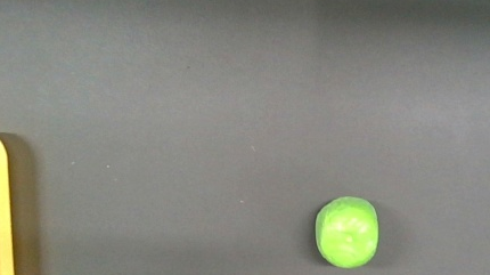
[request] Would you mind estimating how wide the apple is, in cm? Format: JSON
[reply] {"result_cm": 6.7}
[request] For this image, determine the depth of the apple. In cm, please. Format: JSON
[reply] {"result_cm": 44.6}
